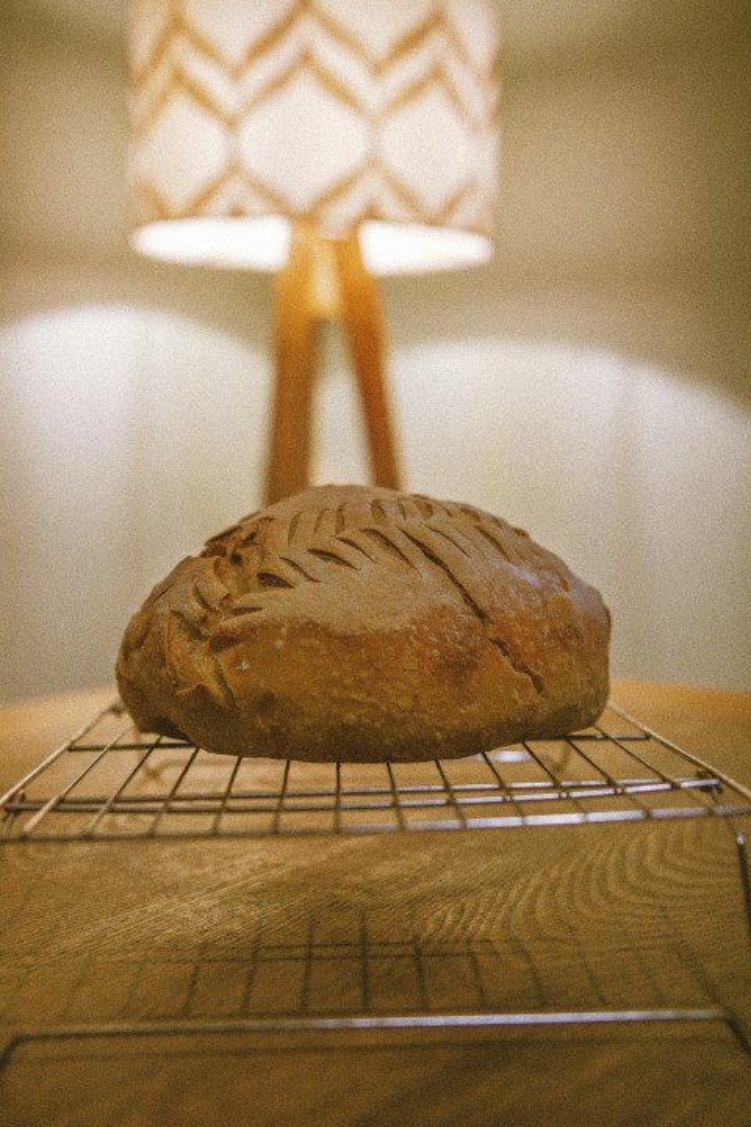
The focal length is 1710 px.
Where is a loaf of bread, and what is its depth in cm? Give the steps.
Pixel: (366, 636)
Endpoints: (122, 640), (606, 626)
Span in the image = sqrt((606 - 122)**2 + (640 - 626)**2) = 484 px
Physical span ~ 22.2 cm
Distance from the camera = focal length * physical span / span in the image = 1710 * 22.2 / 484 = 78.4 cm
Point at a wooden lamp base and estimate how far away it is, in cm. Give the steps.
Pixel: (294, 349)
Endpoints: (304, 487), (326, 240)
Span in the image = sqrt((326 - 304)**2 + (487 - 240)**2) = 248 px
Physical span ~ 17.7 cm
Distance from the camera = focal length * physical span / span in the image = 1710 * 17.7 / 248 = 122.0 cm
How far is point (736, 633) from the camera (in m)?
1.445
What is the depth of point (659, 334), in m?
1.439
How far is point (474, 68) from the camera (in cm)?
114.6
